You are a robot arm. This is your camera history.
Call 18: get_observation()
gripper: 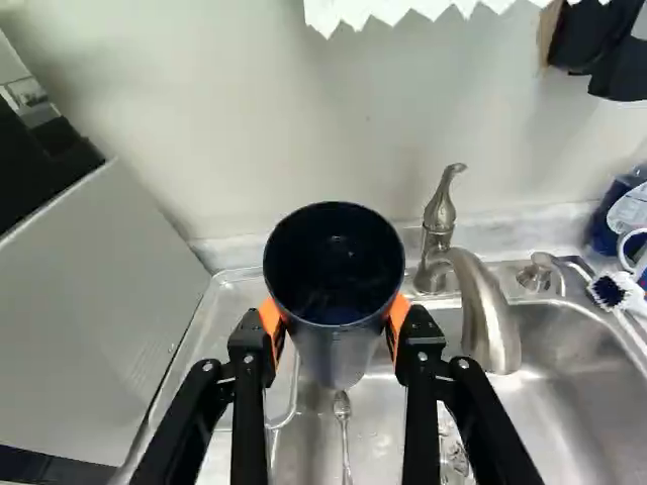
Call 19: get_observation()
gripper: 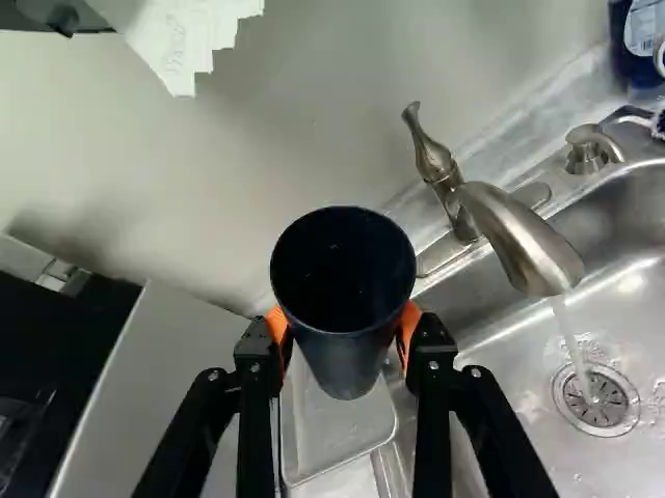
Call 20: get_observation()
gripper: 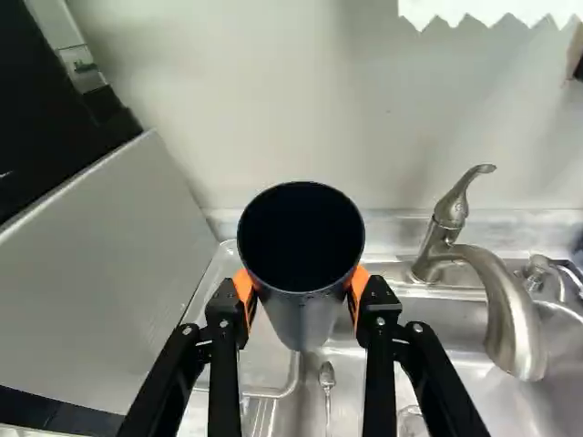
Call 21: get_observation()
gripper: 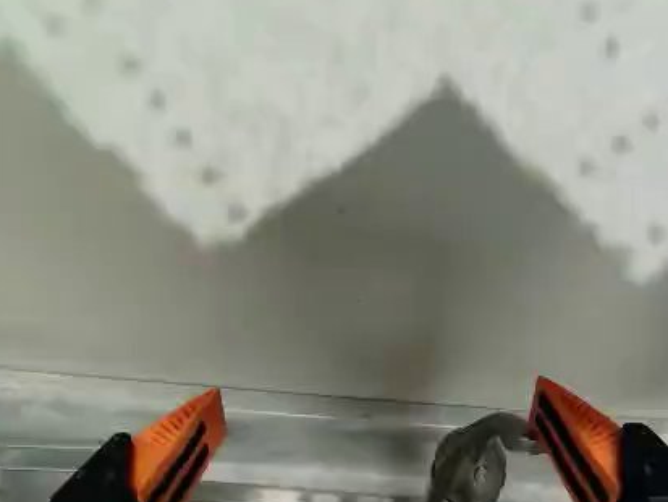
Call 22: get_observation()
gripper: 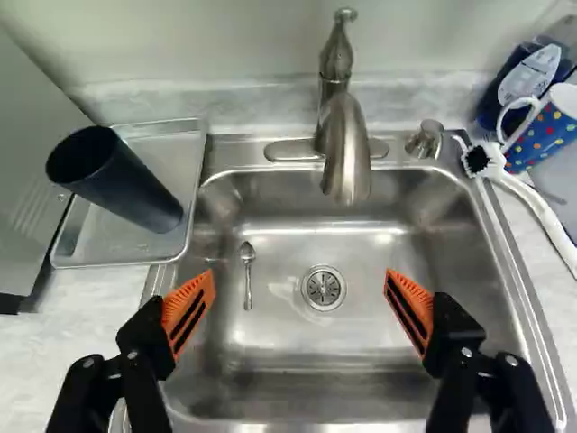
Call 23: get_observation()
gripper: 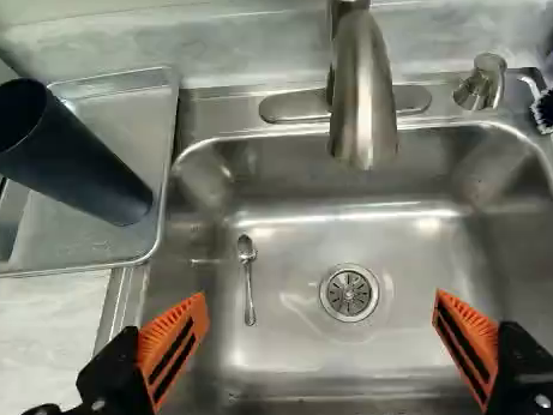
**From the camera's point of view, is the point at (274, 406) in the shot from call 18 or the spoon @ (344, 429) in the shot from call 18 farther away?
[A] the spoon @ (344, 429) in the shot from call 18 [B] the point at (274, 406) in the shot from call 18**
[A]

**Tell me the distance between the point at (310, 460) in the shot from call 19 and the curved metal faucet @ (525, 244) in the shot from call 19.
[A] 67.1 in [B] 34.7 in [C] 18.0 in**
[C]

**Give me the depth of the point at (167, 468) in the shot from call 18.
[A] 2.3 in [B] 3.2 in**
[B]

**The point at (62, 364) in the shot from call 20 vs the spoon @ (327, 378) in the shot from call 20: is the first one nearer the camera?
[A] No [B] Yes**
[B]

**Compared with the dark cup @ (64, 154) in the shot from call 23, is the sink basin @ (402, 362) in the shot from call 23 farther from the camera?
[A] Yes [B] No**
[A]

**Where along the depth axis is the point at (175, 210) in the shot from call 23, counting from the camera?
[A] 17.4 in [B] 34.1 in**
[A]

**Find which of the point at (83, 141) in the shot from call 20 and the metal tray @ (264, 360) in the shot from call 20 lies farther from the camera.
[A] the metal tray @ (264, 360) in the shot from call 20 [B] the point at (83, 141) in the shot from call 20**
[A]

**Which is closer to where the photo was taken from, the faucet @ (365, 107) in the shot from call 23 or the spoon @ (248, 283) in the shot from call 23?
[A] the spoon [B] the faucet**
[B]

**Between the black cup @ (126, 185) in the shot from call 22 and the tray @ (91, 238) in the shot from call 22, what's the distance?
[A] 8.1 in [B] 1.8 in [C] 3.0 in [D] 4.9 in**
[A]

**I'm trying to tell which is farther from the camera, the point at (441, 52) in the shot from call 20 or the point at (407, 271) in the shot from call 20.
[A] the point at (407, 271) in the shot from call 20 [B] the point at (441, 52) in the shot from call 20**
[A]

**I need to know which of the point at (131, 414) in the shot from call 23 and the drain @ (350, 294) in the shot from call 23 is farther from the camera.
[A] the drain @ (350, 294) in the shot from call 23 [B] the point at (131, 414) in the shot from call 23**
[A]

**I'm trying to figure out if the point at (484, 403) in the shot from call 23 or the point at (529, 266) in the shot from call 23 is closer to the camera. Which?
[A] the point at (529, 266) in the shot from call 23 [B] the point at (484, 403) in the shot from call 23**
[B]

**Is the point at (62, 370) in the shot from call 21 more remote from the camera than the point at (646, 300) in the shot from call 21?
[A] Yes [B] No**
[A]

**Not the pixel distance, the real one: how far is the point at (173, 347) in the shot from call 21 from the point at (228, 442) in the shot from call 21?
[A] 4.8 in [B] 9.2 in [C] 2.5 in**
[A]

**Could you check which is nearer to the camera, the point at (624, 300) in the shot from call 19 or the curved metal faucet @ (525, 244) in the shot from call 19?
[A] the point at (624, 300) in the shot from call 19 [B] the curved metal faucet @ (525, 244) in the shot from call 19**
[B]

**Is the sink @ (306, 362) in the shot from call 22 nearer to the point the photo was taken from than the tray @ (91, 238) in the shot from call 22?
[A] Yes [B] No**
[B]

